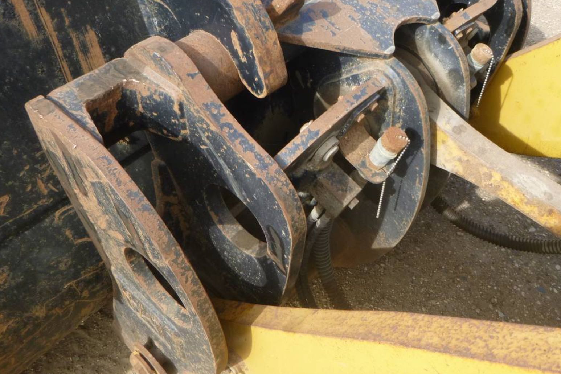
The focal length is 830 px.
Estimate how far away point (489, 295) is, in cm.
214.3
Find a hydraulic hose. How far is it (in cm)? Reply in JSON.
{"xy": [310, 240], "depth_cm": 166.6}
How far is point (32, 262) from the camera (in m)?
1.709
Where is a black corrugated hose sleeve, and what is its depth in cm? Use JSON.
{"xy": [328, 269], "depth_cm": 183.8}
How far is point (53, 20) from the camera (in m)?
1.583
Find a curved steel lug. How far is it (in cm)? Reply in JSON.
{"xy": [209, 8], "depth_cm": 150.2}
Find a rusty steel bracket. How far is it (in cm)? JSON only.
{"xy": [361, 1], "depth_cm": 165.0}
